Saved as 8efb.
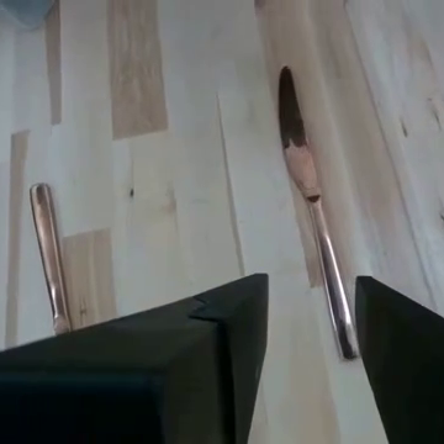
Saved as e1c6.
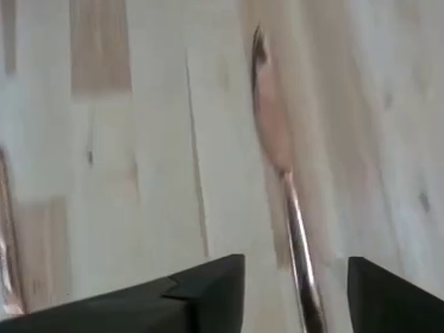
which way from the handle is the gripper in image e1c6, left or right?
left

